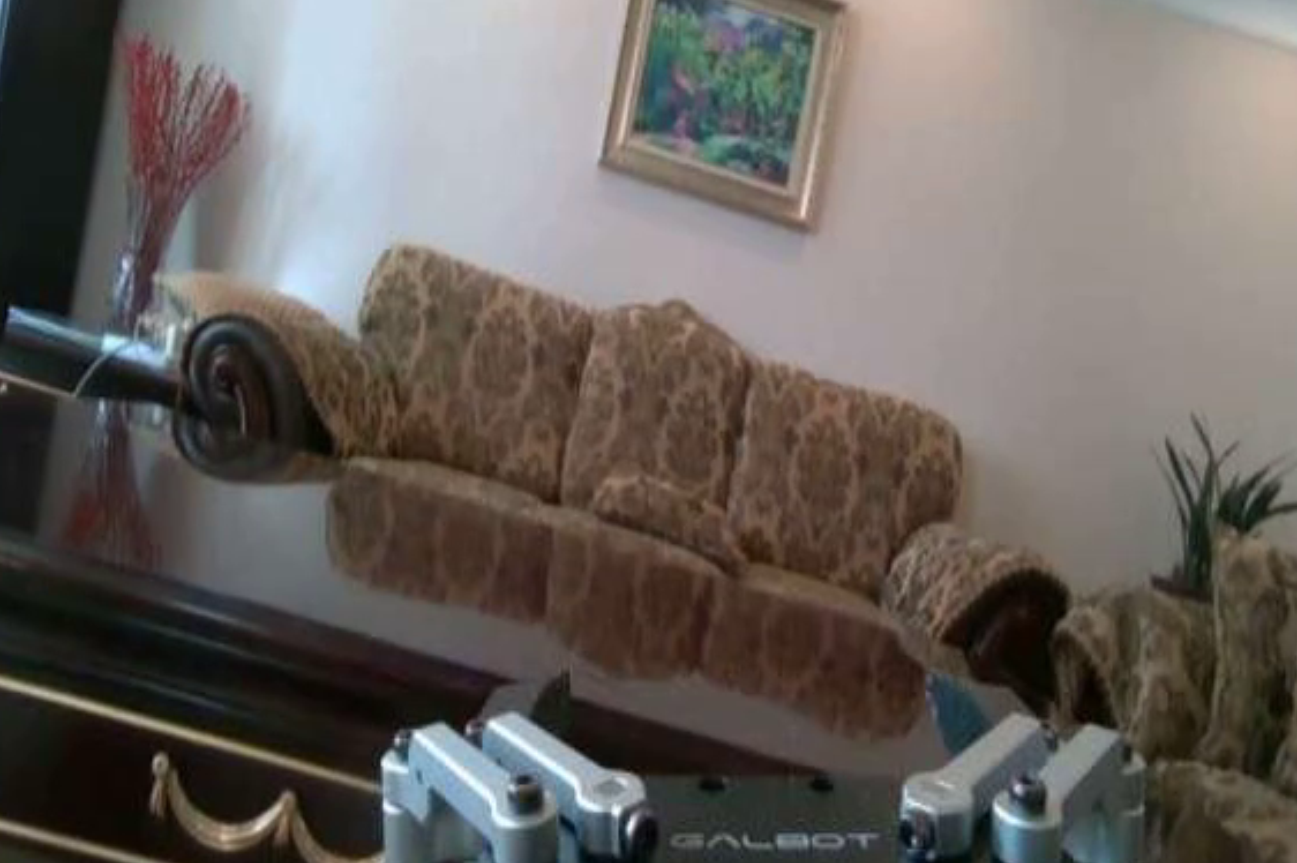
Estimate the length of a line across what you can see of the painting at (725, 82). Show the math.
Physical span ≈ 78.8 cm
Endpoints: (621, 64), (830, 102)
Span in pixels = √((830 − 621)² + (102 − 64)²) = 212 px
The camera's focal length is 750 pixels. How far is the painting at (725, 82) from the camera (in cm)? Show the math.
Distance = focal length × physical span / span in pixels = 750 × 78.8 / 212 = 278.8 cm
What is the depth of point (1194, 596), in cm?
256.5
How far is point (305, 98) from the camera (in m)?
2.773
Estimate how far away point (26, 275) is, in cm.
253.7
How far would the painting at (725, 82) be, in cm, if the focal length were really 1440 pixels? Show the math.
Distance = focal length × physical span / span in pixels = 1440 × 78.8 / 212 = 535.2 cm
